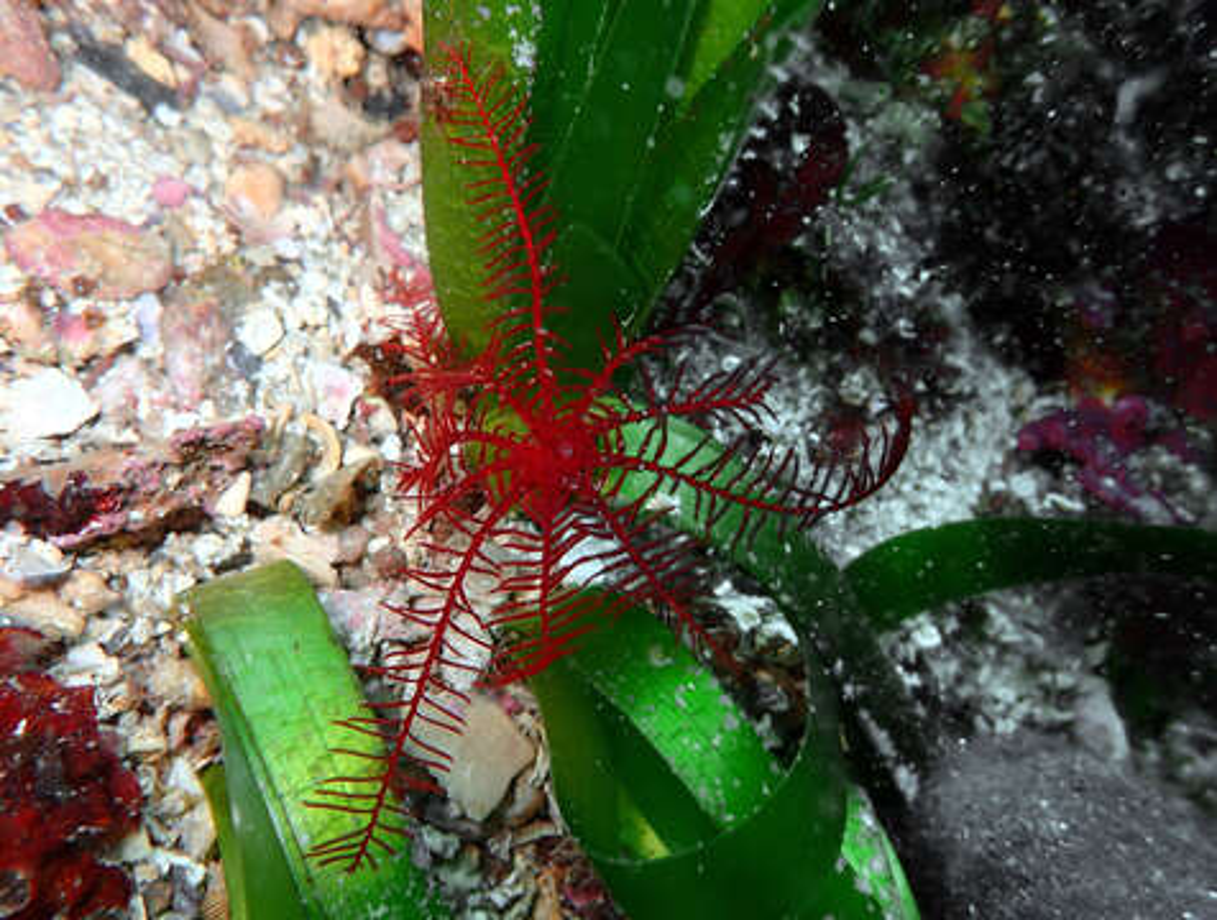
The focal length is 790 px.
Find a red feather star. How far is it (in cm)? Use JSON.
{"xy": [543, 479], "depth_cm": 6.0}
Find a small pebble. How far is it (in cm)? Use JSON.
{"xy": [484, 757], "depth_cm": 6.5}
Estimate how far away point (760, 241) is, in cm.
8.4
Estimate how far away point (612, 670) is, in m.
0.060
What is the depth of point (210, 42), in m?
0.080
